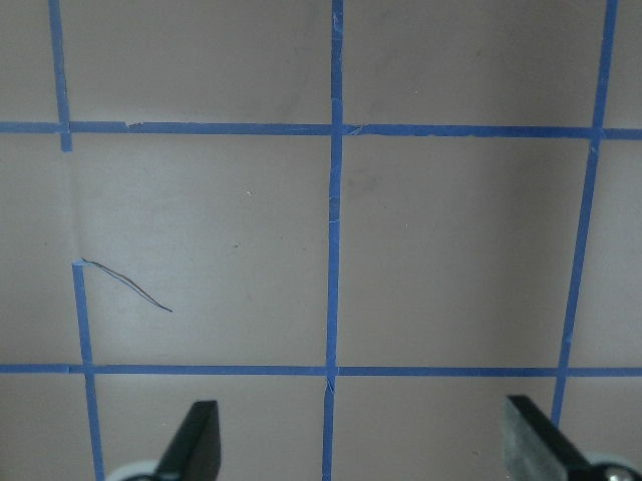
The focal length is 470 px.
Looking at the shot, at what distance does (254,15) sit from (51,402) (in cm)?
43.4

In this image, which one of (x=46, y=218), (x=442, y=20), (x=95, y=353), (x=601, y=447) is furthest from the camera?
(x=601, y=447)

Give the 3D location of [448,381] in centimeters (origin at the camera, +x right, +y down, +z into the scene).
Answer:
(13.0, 14.6, 48.3)

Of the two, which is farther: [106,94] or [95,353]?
[95,353]

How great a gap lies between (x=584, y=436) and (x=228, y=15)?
1.812ft

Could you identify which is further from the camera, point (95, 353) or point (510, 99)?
point (95, 353)

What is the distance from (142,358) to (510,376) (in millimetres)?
376

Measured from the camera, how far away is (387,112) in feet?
1.38

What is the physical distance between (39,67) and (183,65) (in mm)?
127

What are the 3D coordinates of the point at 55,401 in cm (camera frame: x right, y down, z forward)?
(-27.8, 16.7, 48.3)

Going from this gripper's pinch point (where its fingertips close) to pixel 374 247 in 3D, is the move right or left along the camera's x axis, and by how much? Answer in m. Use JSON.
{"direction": "right", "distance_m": 0.038}

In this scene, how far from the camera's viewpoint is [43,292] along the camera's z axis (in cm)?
45.6

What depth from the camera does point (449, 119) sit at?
0.42 metres

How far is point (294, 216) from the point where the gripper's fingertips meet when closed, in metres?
0.30

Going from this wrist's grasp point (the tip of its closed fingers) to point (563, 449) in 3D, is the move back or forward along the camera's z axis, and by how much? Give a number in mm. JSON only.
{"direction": "back", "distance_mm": 48}

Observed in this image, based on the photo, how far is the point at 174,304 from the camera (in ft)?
1.51

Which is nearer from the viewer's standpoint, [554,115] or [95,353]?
[554,115]

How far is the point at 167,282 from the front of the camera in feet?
1.49

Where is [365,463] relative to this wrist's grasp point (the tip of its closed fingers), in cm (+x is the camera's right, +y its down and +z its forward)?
(3.4, 18.3, 34.3)

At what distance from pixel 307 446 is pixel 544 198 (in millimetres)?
349

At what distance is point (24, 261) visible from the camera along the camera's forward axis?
17.67 inches

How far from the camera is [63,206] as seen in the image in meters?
0.44

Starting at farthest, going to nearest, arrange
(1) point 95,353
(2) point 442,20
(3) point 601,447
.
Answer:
(3) point 601,447
(1) point 95,353
(2) point 442,20

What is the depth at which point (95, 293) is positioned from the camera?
457 millimetres

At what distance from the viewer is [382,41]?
408mm

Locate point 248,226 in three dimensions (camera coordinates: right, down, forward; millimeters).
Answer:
(-71, -13, 444)

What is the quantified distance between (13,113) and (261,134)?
223mm
